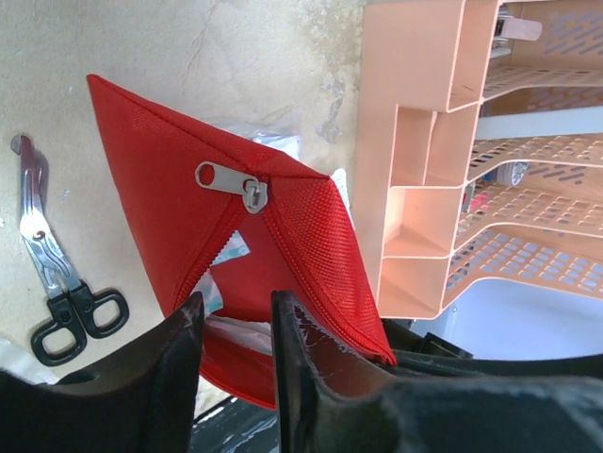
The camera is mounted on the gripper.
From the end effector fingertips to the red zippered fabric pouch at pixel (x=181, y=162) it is 53 millimeters.
